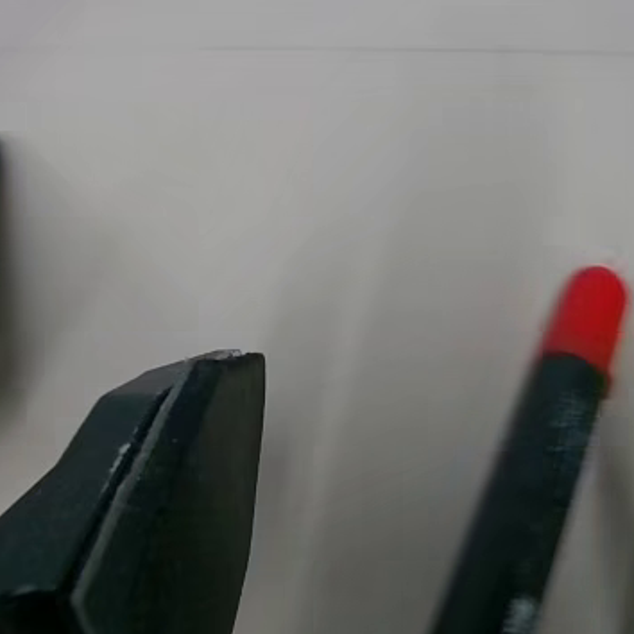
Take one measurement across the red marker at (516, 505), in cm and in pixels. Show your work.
Actual size ≈ 1.6 cm
Endpoints: (483, 493), (565, 524)
Size in the image = √((565 - 483)² + (524 - 493)²) = 88 px
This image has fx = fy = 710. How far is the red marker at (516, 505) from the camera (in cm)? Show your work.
Depth = focal length × actual size / size in the image = 710 × 1.6 / 88 = 12.9 cm
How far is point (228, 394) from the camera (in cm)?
8.2
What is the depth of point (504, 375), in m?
0.164
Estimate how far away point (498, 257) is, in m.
0.184
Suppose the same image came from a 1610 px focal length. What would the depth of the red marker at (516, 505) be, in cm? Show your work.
Depth = focal length × actual size / size in the image = 1610 × 1.6 / 88 = 29.3 cm
